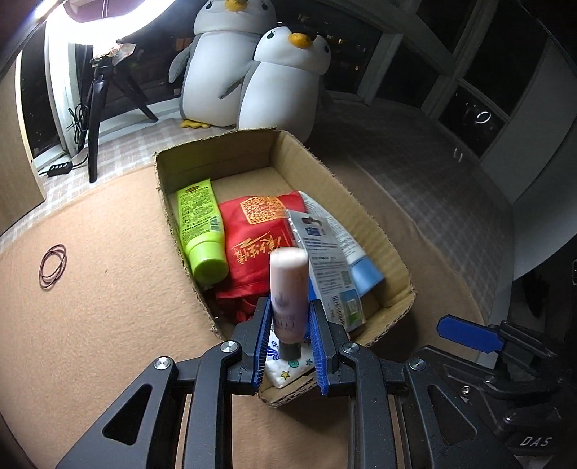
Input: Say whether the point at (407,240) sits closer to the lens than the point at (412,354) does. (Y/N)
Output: N.
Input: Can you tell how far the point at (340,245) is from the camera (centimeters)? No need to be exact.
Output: 21 cm.
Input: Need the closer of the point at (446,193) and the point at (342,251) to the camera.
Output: The point at (342,251).
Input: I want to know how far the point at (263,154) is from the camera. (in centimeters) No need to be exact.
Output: 28 cm.
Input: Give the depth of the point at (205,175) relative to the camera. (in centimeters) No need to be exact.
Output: 25 cm.
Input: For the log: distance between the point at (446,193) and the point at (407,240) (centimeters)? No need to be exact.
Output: 30 cm.
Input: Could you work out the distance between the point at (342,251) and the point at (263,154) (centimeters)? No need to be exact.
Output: 18 cm.
